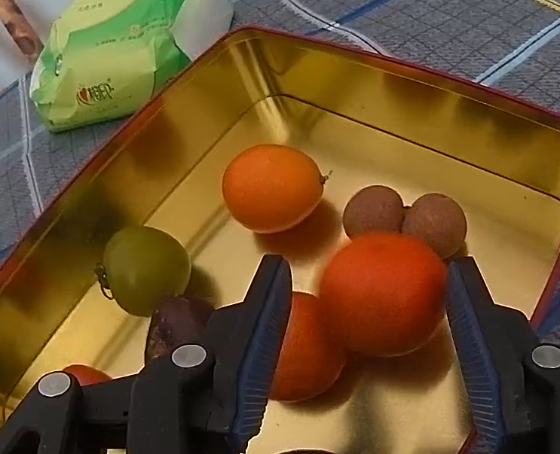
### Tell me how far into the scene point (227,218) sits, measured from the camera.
0.215 metres

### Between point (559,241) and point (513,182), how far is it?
0.032 metres

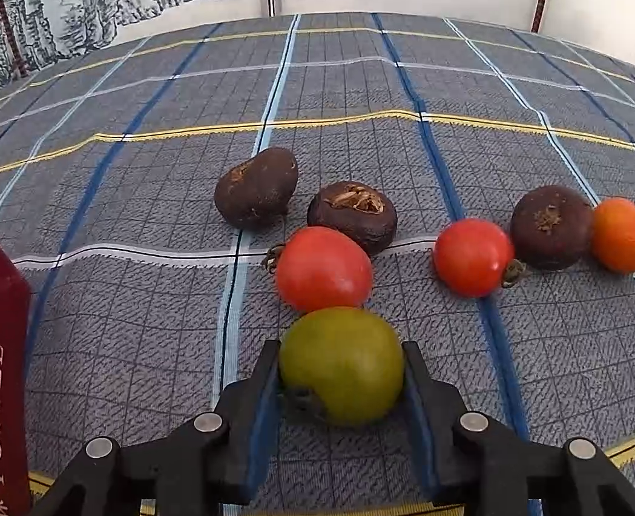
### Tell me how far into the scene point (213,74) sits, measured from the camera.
0.295 metres

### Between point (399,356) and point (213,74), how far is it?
0.295 metres

